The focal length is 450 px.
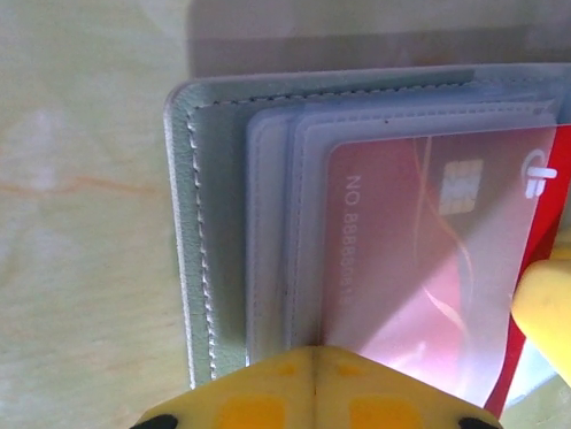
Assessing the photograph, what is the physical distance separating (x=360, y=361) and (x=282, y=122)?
45 millimetres

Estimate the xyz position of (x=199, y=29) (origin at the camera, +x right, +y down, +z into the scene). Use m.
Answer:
(-0.013, -0.028, 0.068)

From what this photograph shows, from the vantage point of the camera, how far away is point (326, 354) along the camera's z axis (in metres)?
0.085

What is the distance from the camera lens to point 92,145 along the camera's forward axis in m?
0.067

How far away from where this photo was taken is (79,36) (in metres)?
0.061

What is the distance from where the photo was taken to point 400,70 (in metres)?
0.086

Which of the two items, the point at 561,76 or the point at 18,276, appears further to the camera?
the point at 561,76

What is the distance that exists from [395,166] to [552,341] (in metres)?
0.051

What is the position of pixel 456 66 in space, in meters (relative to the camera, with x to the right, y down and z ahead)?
(0.036, -0.031, 0.092)

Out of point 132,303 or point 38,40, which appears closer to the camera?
point 38,40

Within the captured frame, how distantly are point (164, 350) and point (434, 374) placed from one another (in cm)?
6.3

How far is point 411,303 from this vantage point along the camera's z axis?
3.73 inches

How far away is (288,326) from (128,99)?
5.0 cm

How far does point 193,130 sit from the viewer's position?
7.1cm

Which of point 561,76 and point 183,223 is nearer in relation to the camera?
point 183,223

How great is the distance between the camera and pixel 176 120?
0.070 metres

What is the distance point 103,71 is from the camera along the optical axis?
6.4cm
